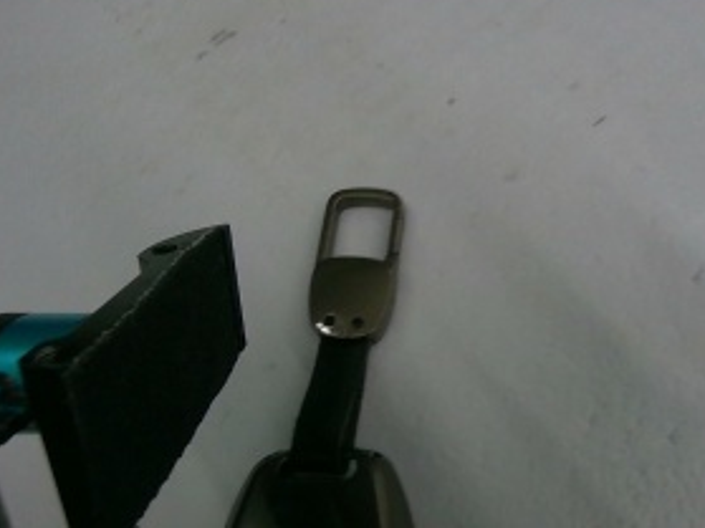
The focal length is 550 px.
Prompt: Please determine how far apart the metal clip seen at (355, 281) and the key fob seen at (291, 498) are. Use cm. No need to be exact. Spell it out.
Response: Five centimetres

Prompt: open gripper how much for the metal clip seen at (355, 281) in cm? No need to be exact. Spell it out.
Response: Two centimetres

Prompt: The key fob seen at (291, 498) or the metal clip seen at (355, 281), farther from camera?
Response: The metal clip

